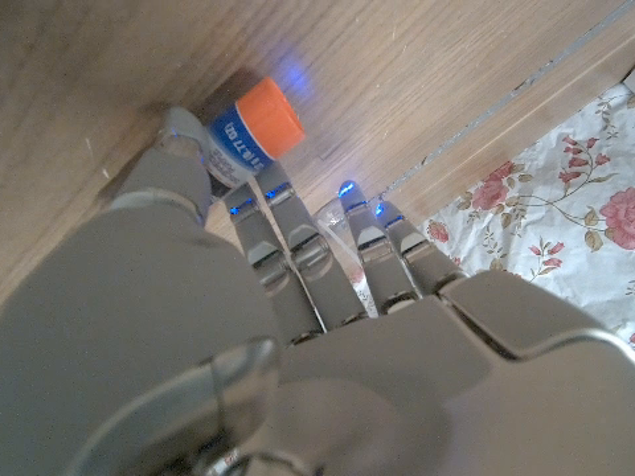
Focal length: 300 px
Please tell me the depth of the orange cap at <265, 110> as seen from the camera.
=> Roughly 116 millimeters
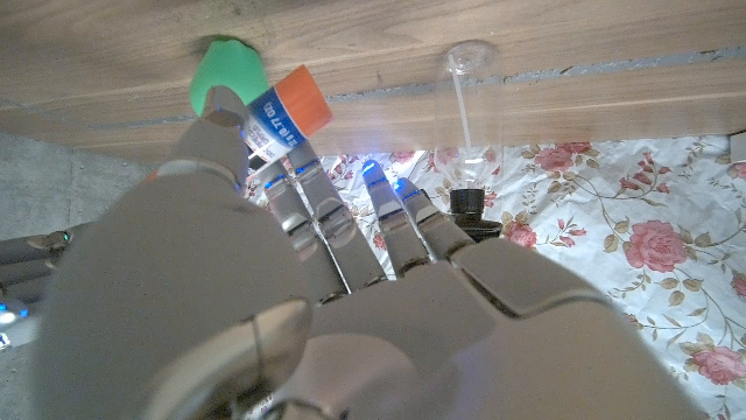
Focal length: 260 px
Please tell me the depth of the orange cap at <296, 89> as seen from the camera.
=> Roughly 120 millimeters
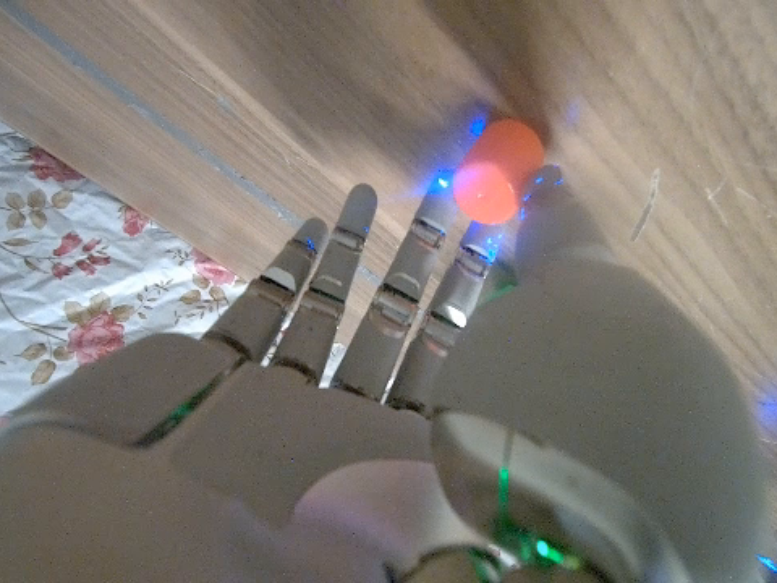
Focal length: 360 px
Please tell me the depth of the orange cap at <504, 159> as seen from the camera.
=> Roughly 118 millimeters
